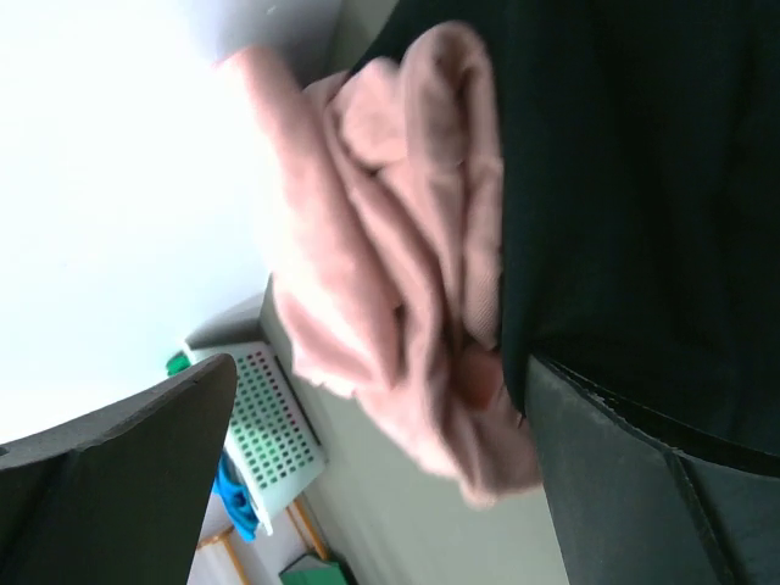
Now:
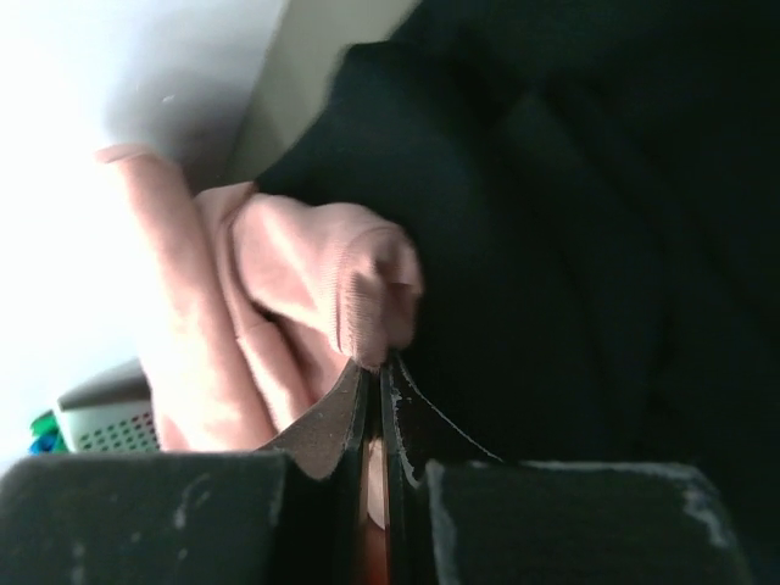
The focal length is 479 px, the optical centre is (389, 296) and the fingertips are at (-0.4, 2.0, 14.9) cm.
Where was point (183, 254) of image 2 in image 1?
[296, 128]
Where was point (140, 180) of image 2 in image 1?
[253, 70]
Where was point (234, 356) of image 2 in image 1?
[346, 211]
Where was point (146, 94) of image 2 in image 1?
[253, 8]
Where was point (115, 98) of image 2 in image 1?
[226, 15]
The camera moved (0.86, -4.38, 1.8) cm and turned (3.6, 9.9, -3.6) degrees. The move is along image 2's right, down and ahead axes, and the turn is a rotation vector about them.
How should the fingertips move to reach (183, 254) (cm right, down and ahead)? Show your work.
Same point in image 1: (296, 128)
Lens distortion: small
With the camera's turn undone = (296, 128) rotated by (-3.6, -9.9, 3.6) degrees = (220, 146)
Shift in y = 146 − 254 = -108 px
Pixels from centre = 146 − 296 = -150 px
Depth = (focal length × move down − pixels from centre × move ahead) / shift = (479 × (-4.38) − (-150) × 1.8) / (-108) = (-2098.02 − (-270)) / (-108) = -1828.02 / (-108) = 16.9 cm
Right of the camera = (x − centre x) × depth / focal length = (183 − 389) × 16.9 / 479 = -7.3 cm
Down from the camera = (y − centre y) × depth / focal length = (254 − 296) × 16.9 / 479 = -1.5 cm
Offset = (right, down, depth) − fingertips = (-7.3, -1.5, 16.9) − (-0.4, 2.0, 14.9) = (-6.9, -3.5, 2.0) cm
If I closed now, would that point be between the fingertips? no
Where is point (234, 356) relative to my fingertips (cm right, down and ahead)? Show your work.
Same point in image 1: (346, 211)
Lens distortion: small
With the camera's turn undone = (346, 211) rotated by (-3.6, -9.9, 3.6) degrees = (266, 234)
Shift in y = 234 − 356 = -122 px
Pixels from centre = 234 − 296 = -62 px
Depth = (focal length × move down − pixels from centre × move ahead) / shift = (479 × (-4.38) − (-62) × 1.8) / (-122) = (-2098.02 − (-111.6)) / (-122) = -1986.42 / (-122) = 16.3 cm
Right of the camera = (x − centre x) × depth / focal length = (234 − 389) × 16.3 / 479 = -5.3 cm
Down from the camera = (y − centre y) × depth / focal length = (356 − 296) × 16.3 / 479 = 2.0 cm
Offset = (right, down, depth) − fingertips = (-5.3, 2.0, 16.3) − (-0.4, 2.0, 14.9) = (-4.9, 0.0, 1.4) cm
If I closed now, would that point be between the fingertips? maybe
